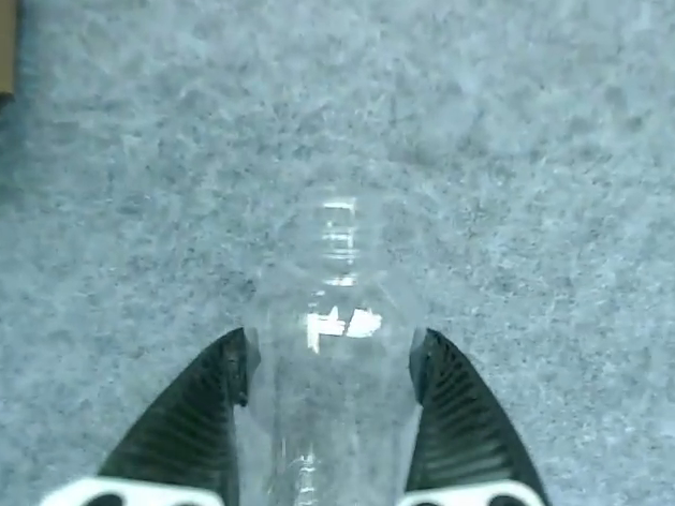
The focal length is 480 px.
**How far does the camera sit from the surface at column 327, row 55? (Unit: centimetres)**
13.6 centimetres.

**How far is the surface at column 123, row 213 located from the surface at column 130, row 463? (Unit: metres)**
0.083 metres.

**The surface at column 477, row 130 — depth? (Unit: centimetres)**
14.2 centimetres.

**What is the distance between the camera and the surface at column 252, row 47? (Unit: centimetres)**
13.5 centimetres.

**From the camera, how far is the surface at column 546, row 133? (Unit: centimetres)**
14.4 centimetres.

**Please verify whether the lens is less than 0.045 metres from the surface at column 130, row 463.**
No.

